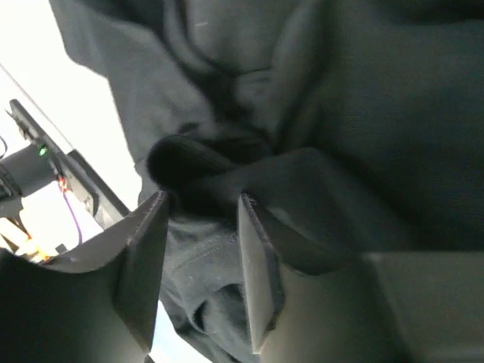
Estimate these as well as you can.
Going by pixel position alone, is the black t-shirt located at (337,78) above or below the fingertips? above
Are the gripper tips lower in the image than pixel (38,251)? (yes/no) no
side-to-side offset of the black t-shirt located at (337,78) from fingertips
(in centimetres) right 4.5 cm
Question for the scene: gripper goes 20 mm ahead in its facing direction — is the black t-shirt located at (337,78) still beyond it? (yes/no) no
